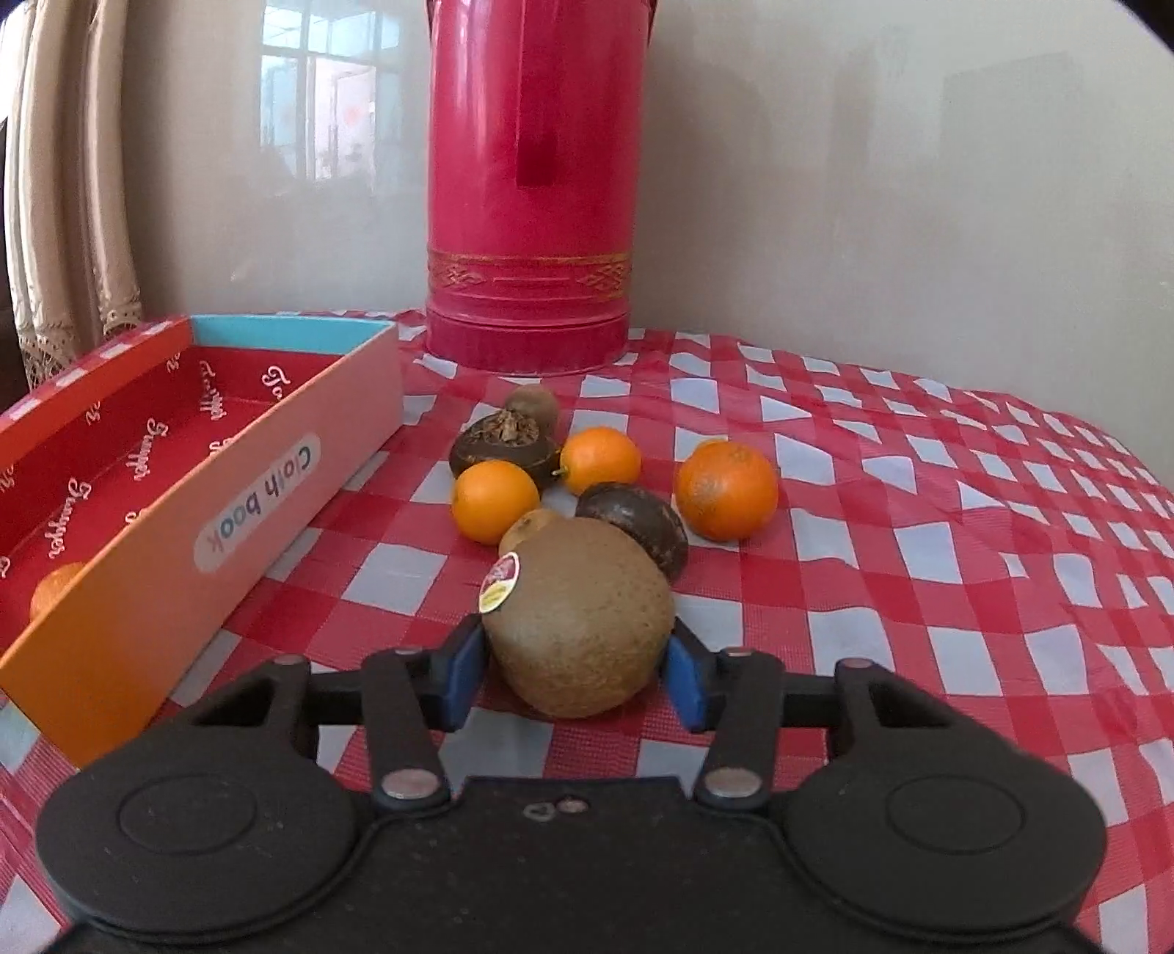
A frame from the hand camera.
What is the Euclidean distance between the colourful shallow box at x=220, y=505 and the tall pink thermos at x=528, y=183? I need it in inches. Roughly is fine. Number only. 9
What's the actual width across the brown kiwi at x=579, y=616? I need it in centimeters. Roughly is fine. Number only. 4
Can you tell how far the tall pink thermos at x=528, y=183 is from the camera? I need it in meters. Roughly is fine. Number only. 0.27
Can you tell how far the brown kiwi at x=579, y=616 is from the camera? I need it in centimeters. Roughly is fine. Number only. 12
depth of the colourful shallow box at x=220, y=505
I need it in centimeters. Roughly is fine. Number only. 15
